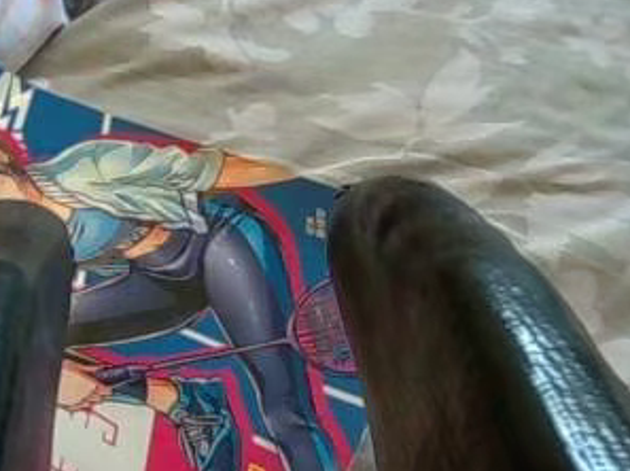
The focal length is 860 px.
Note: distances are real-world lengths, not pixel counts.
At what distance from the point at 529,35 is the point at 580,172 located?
0.085m

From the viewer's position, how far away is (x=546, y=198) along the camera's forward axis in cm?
35.8

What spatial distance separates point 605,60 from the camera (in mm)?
411

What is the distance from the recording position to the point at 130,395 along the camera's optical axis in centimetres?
27.9

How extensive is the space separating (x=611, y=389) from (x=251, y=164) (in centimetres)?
27.5

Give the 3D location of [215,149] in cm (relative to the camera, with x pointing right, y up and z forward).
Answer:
(-4.1, 3.4, 34.0)

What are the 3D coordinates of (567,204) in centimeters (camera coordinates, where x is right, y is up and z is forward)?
(9.9, 1.2, 35.7)

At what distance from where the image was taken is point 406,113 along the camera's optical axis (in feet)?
1.247

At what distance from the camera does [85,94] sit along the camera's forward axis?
369 mm

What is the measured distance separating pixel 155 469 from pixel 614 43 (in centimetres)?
29.2

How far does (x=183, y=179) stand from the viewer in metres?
0.334

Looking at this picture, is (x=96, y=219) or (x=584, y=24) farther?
(x=584, y=24)

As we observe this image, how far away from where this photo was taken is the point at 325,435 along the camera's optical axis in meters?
0.277

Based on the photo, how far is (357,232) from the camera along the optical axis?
94 mm

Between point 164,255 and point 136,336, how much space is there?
1.41 inches

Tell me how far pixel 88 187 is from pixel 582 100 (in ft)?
0.720

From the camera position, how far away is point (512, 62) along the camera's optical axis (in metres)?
0.405

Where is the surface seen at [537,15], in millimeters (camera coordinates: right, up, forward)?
(103, 103, 426)

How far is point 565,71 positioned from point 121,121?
0.201 m
